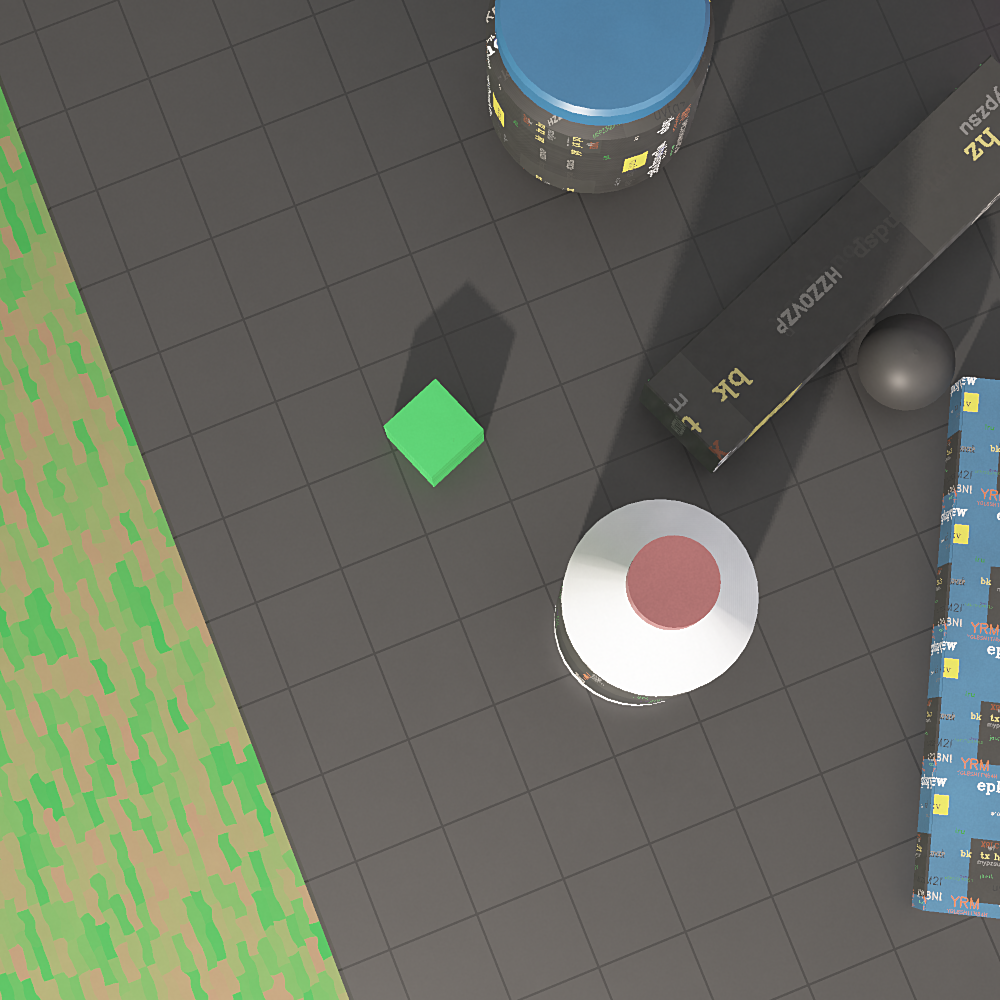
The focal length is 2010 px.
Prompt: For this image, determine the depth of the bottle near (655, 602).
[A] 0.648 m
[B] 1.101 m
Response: [A] 0.648 m

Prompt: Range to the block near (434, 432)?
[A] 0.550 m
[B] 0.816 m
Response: [B] 0.816 m

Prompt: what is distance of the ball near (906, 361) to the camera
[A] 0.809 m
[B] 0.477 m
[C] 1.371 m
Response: [A] 0.809 m

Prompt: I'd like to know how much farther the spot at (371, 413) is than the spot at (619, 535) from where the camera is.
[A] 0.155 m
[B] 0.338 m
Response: [A] 0.155 m

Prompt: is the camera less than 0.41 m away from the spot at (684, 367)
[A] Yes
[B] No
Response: [B] No

